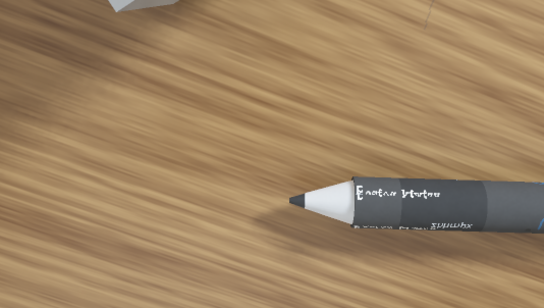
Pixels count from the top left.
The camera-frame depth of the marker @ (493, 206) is 12.0 centimetres.
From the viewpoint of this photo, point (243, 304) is 14.5 centimetres away.
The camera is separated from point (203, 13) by 12.3 centimetres.
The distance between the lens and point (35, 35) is 12.6 centimetres.
